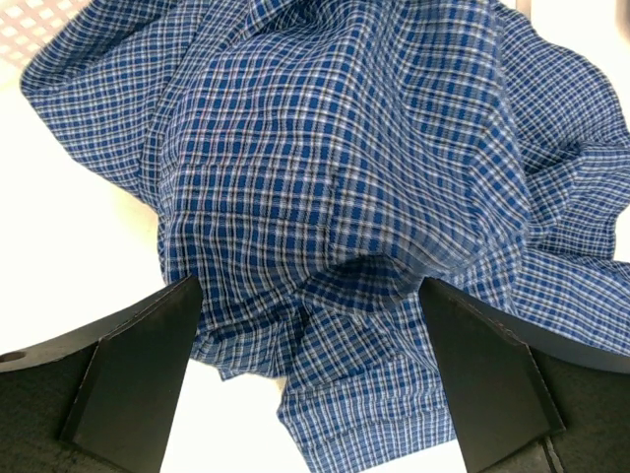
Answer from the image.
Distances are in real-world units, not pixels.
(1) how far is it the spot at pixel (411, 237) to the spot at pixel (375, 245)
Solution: Approx. 1.5 cm
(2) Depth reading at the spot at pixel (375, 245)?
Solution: Approx. 13.5 cm
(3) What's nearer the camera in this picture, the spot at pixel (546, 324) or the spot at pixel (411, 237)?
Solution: The spot at pixel (411, 237)
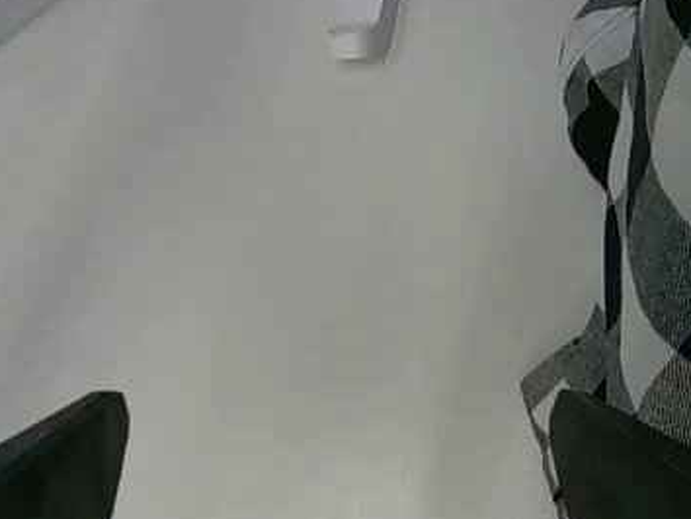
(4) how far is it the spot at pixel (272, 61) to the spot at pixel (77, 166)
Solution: Approx. 15.5 cm
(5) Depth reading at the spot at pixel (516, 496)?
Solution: Approx. 34.5 cm
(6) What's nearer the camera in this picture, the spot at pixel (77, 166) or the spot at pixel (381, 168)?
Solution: The spot at pixel (381, 168)
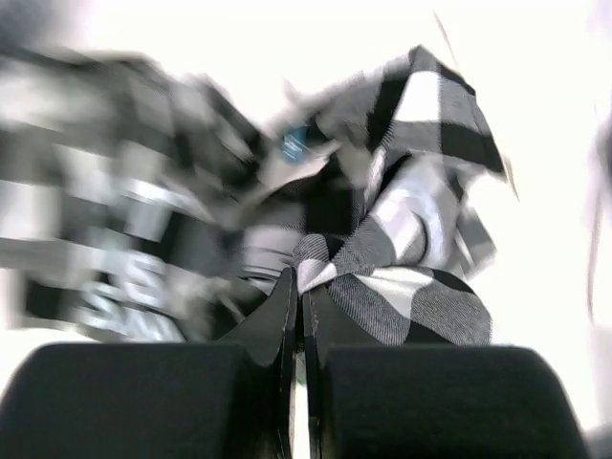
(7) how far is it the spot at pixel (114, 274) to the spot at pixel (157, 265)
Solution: Approx. 3.2 cm
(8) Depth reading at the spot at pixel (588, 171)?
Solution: Approx. 40.6 cm
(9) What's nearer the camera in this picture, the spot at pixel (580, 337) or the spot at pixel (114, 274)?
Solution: The spot at pixel (114, 274)
